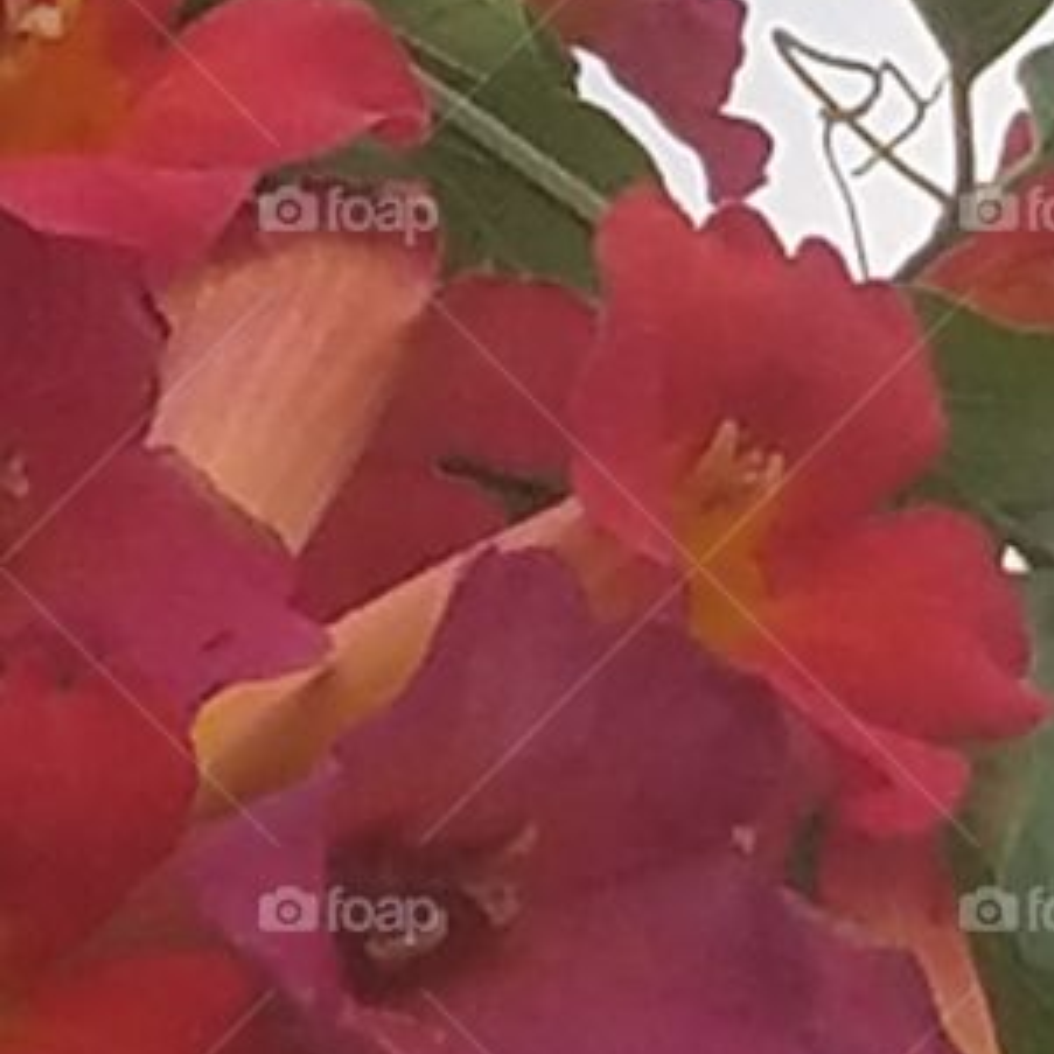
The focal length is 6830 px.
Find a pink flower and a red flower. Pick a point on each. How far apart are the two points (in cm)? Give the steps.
Pink flower: pixel (565, 905), depth: about 57.8 cm
Red flower: pixel (796, 491), depth: about 62.1 cm
Difference in the image plane: about 4.4 cm
Depth difference = 62.1 - 57.8 = 4.3 cm
Total distance = sqrt(difference in the image plane^2 + depth difference^2) = sqrt(4.4^2 + 4.3^2) = 6.2 cm
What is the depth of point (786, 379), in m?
0.63
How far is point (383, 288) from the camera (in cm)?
65.1
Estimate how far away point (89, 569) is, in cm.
56.3
